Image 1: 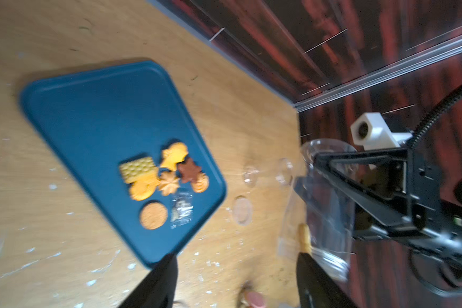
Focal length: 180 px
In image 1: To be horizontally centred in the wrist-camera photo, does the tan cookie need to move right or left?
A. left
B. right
B
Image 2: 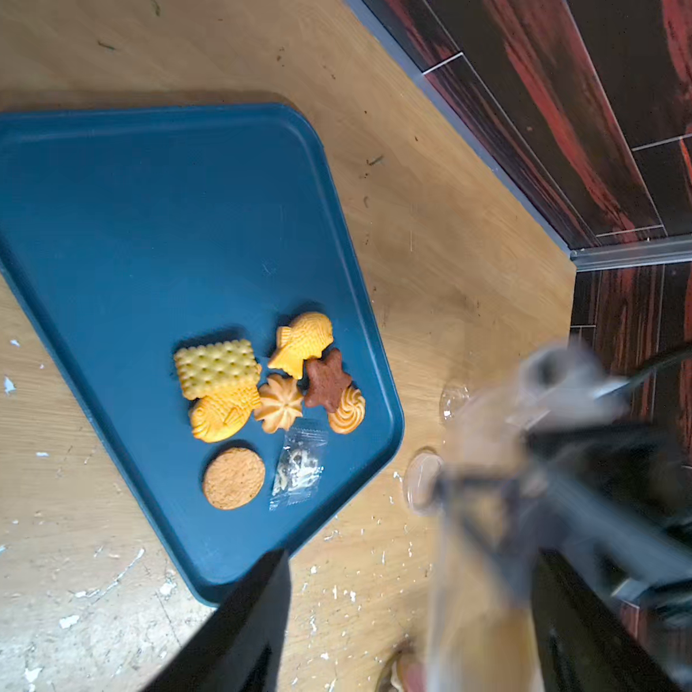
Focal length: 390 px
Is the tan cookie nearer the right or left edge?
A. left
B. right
A
